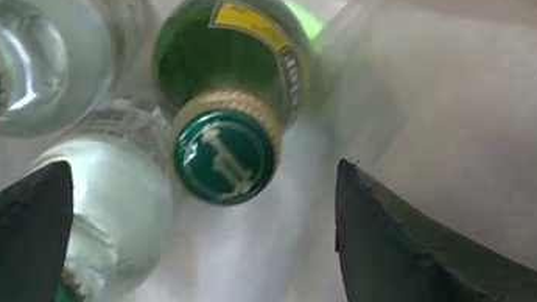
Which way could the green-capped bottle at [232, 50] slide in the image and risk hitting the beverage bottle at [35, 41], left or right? left
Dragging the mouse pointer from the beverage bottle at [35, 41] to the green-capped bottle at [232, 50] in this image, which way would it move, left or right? right
